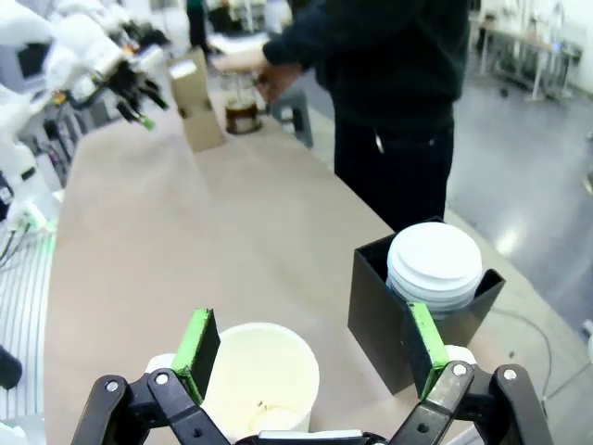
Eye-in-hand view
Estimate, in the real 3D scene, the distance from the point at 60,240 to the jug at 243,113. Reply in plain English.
About 52.9 cm.

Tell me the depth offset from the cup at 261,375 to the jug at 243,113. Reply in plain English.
Estimated 53.0 cm.

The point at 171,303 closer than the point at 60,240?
yes

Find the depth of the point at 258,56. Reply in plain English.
About 59.8 cm from the camera.

